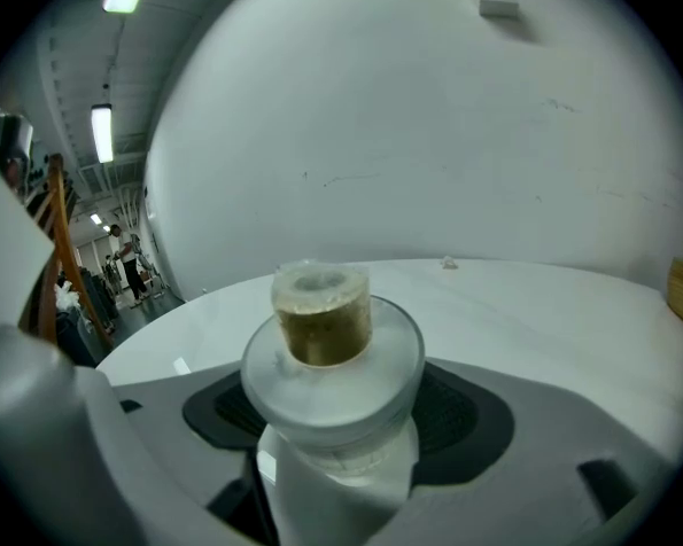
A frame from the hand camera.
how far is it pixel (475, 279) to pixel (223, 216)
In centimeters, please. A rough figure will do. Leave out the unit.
92

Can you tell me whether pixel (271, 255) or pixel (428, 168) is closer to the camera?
pixel (428, 168)

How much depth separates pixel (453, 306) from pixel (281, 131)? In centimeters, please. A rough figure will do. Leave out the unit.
20

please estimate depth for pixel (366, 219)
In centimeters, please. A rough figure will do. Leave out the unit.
38

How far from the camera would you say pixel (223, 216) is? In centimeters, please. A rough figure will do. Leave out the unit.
68

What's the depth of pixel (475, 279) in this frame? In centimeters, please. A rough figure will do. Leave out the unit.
23

